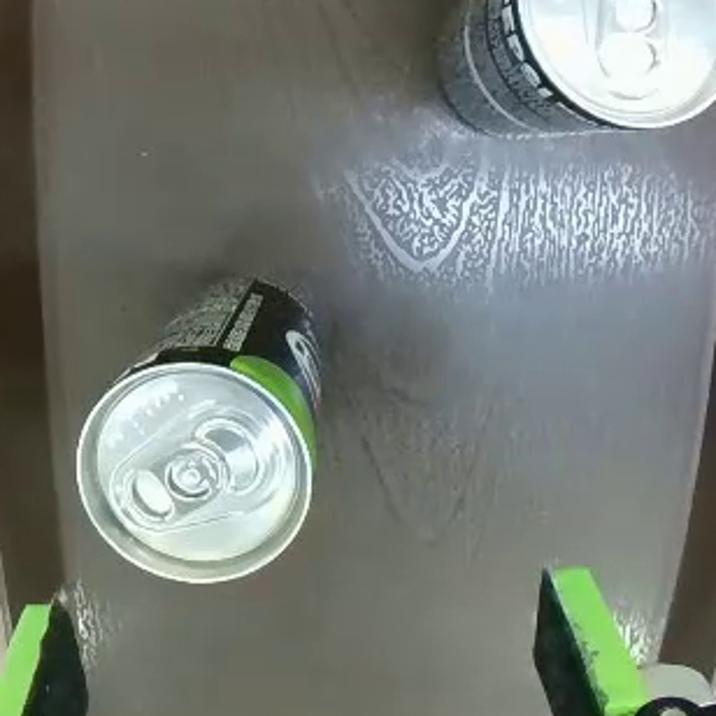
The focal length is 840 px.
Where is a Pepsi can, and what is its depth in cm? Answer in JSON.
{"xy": [196, 461], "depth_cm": 18.0}
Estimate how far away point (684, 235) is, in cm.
27.7
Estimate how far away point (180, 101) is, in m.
0.274
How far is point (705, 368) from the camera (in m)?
0.289
